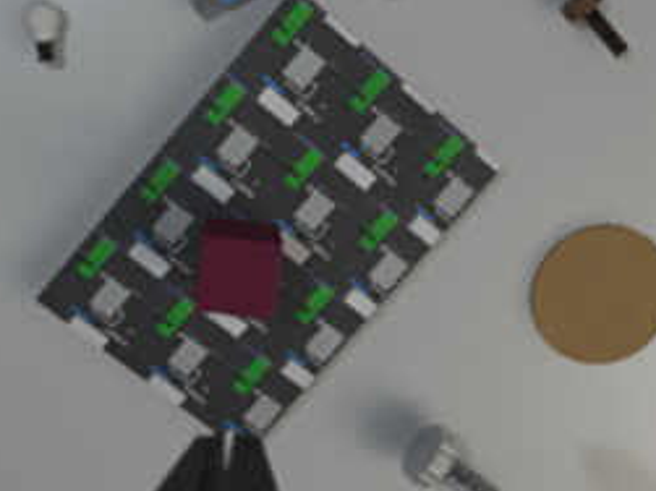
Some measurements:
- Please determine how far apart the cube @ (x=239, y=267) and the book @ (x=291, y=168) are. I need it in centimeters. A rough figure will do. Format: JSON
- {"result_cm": 7}
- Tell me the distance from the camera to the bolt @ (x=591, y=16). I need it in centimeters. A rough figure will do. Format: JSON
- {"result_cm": 44}
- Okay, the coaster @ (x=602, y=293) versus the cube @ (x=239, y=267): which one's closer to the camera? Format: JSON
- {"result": "cube"}
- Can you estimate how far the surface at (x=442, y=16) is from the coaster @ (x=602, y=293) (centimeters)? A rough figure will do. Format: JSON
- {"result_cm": 20}
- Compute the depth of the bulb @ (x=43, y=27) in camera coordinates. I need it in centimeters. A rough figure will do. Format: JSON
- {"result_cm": 41}
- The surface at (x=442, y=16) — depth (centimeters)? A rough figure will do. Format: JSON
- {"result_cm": 45}
